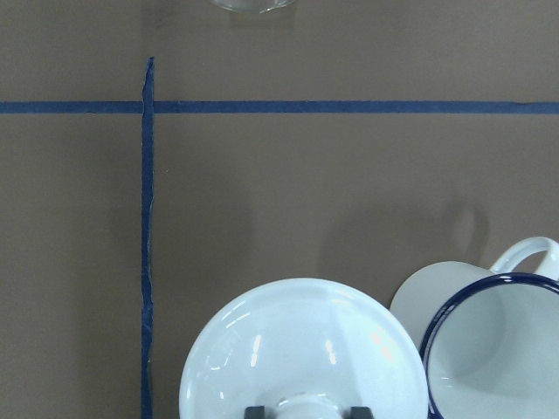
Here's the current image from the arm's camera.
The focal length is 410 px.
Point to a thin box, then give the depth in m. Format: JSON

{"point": null, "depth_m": null}

Give a pixel on any cup, and its distance along the optical axis in m. Format: JSON

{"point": [489, 350], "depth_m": 0.288}

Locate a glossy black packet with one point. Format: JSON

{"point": null}

